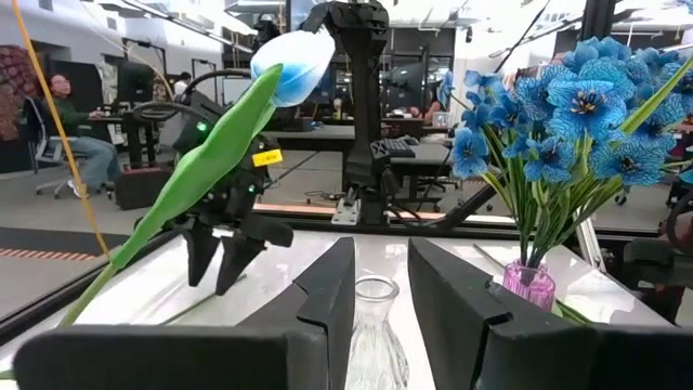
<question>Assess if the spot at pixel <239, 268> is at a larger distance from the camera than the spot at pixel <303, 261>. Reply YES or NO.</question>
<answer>NO</answer>
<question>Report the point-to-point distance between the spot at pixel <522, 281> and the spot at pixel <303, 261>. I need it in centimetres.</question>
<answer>32.5</answer>
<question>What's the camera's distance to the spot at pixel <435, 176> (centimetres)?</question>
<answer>127.4</answer>
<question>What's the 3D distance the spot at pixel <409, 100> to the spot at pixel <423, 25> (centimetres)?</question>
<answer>124.3</answer>
